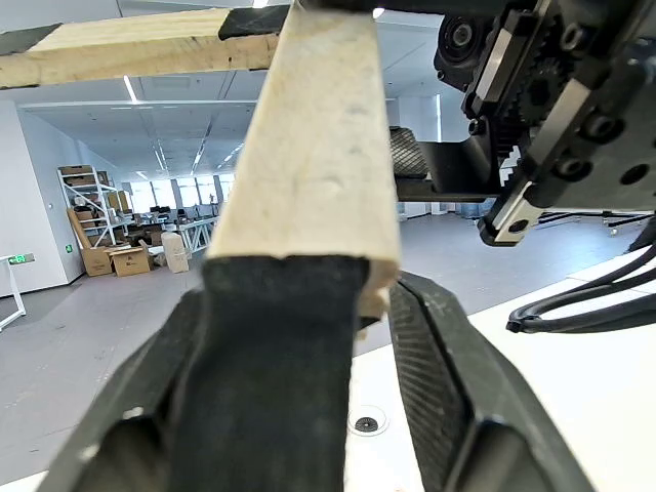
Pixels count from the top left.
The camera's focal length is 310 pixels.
Give me the range from the camera to pixel x=451, y=332. Give it in cm. A rough figure will do. Tell me briefly.
6 cm, roughly.
is pixel x=268, y=256 further away than 5 cm from cam
Write 1 for yes and 0 for no.
1
Need to know the nearer one: pixel x=515, y=378 or pixel x=328, y=113. Answer in a sentence.
It's pixel x=515, y=378.
What's the distance to pixel x=380, y=193 from the camera position (cm)? A rough figure will do. Tell me briefly.
Depth: 7 cm.
please estimate depth for pixel x=338, y=180
Give it in cm. A rough figure will do. Tell me briefly.
Somewhere near 7 cm.
